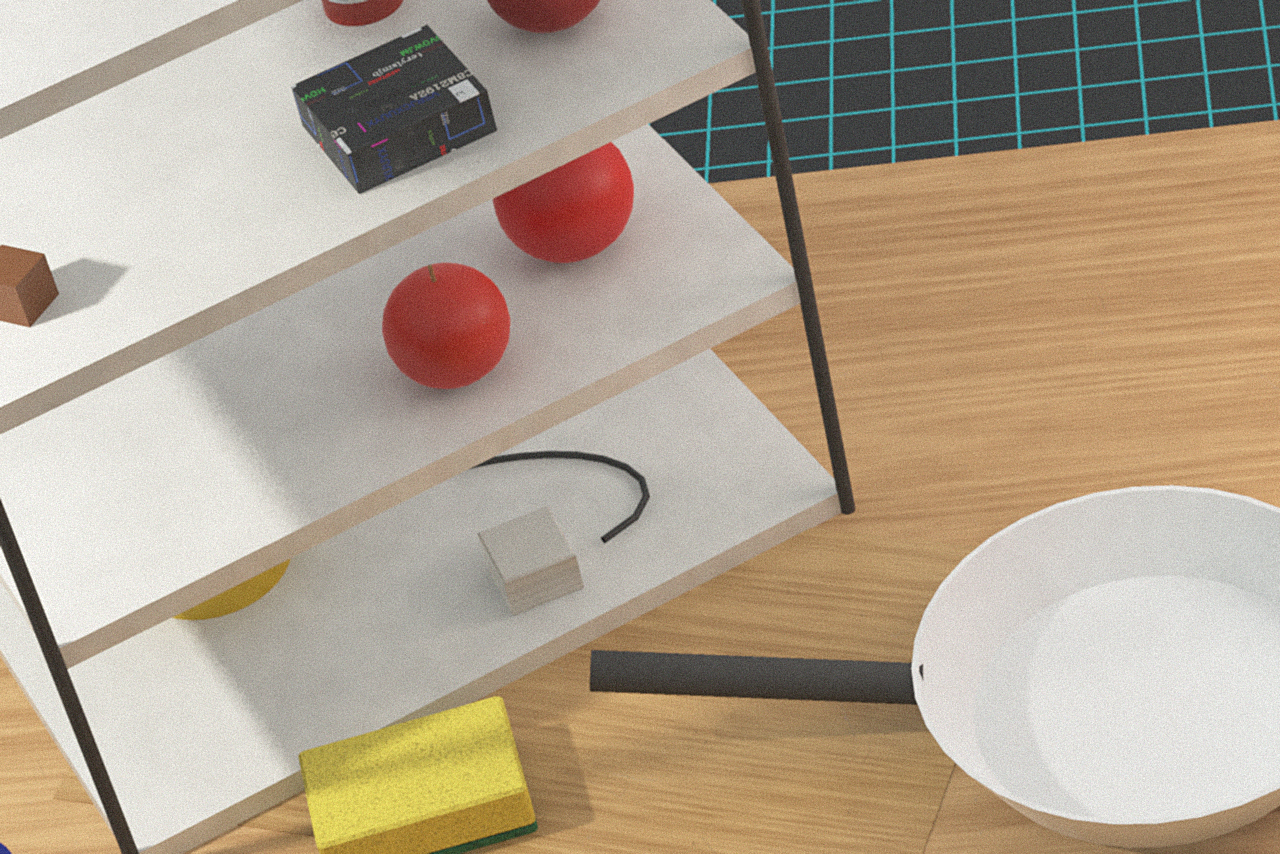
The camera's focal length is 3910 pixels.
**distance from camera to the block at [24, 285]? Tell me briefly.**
6.2 feet, roughly.

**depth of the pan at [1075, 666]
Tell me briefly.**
Depth: 6.7 feet.

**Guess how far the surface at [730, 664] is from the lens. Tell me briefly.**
Estimated at 6.6 feet.

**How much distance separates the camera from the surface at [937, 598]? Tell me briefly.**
About 6.7 feet.

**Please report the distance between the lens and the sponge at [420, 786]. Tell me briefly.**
Maybe 6.7 feet.

